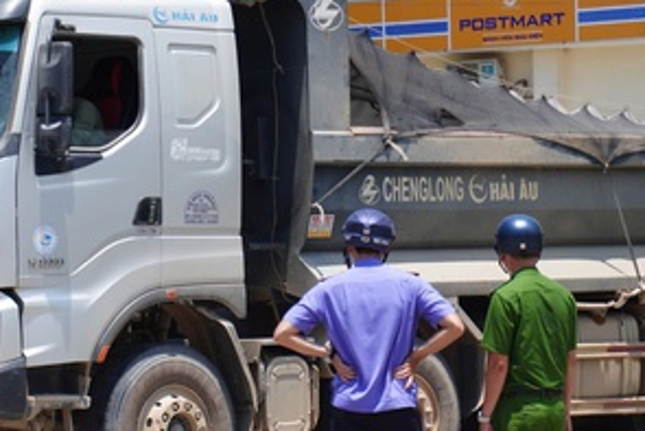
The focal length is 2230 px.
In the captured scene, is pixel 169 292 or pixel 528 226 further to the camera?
pixel 169 292

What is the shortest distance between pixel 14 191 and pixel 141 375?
54.5 inches

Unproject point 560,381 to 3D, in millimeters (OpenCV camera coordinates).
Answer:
(1099, 767, 10265)

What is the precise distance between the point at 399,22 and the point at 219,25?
739 inches

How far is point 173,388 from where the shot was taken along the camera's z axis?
1353 centimetres

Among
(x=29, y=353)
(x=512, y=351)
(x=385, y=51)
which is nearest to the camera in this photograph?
(x=512, y=351)

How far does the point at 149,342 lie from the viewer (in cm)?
1382

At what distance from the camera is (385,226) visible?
10.2 meters

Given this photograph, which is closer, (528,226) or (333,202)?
(528,226)

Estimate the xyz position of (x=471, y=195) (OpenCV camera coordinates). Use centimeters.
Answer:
(101, -13, 1514)

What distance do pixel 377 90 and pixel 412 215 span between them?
88 cm

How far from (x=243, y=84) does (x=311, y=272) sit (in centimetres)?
140

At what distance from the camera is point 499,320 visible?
10.2 meters

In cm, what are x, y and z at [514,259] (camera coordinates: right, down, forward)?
(90, 20, 1038)

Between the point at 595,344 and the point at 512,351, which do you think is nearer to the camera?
the point at 512,351

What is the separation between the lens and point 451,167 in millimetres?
15099

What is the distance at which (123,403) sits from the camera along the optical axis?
13.2 meters

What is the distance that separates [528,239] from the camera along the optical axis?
10.3 m

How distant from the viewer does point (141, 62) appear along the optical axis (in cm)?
1354

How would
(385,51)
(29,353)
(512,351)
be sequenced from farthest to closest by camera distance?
(385,51), (29,353), (512,351)

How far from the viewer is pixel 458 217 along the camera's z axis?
15085 mm

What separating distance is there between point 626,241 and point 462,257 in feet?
5.21

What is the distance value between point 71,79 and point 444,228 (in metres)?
3.18
